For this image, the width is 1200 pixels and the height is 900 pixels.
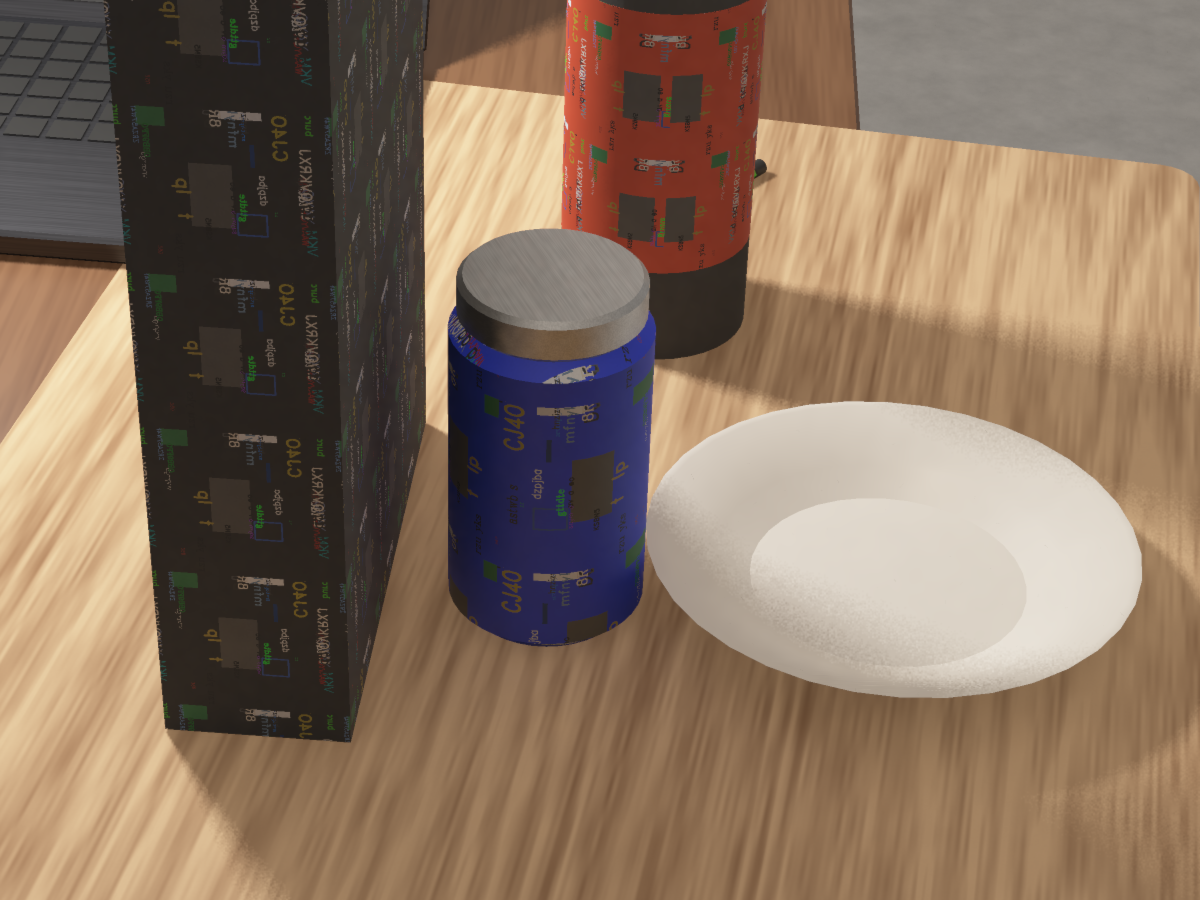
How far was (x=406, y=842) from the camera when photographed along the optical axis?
803 millimetres

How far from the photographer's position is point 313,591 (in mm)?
805

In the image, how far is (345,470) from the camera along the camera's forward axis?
2.573 feet

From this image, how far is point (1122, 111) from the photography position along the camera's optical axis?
10.745 ft

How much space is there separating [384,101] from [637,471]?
0.15 meters

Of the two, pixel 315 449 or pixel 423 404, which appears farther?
pixel 423 404

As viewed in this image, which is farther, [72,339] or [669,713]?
[72,339]

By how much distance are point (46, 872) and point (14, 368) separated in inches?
11.30

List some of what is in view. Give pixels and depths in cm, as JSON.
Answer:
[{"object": "jar", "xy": [549, 435], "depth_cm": 82.7}]

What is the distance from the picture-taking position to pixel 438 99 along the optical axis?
121.6 centimetres

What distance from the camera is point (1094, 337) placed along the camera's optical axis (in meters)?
1.06

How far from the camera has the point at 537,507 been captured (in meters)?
0.84

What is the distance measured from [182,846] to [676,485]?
0.758ft

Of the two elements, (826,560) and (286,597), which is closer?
(286,597)

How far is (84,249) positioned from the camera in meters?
1.08

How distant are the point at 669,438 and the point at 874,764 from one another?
0.638ft

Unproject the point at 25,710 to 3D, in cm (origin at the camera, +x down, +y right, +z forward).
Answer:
(8.5, -18.8, 84.8)

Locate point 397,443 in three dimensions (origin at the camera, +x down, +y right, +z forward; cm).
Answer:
(-0.2, -7.1, 90.8)
